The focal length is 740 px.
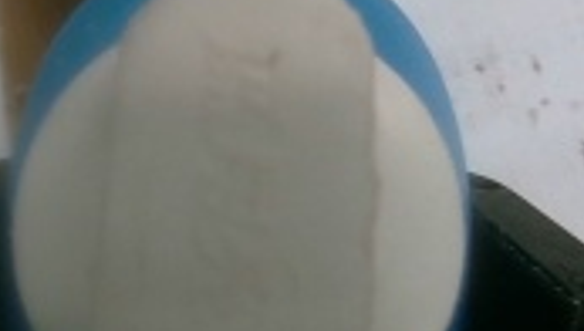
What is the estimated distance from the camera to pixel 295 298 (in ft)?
0.227

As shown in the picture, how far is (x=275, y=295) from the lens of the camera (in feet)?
0.226

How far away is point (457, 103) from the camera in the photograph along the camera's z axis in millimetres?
469

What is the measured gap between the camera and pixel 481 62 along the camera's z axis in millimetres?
472

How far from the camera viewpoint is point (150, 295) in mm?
68

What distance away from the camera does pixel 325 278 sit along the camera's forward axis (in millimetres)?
70

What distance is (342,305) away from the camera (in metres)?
0.070

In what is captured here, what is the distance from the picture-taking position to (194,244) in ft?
0.221
